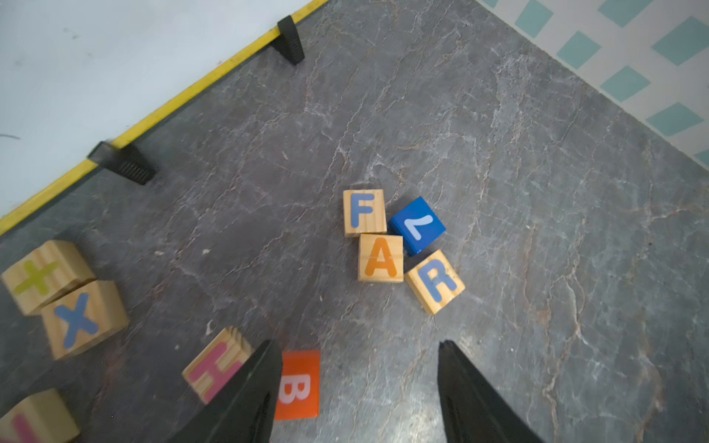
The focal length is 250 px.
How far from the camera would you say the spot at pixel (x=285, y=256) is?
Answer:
approximately 6.9 inches
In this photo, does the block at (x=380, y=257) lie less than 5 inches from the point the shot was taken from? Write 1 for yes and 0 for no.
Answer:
0
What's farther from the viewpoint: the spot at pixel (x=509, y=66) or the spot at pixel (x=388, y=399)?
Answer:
the spot at pixel (x=509, y=66)
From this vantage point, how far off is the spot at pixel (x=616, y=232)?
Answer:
approximately 8.2 inches
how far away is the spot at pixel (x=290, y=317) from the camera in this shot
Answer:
approximately 6.5 inches
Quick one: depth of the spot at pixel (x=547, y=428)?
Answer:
approximately 6.4 inches
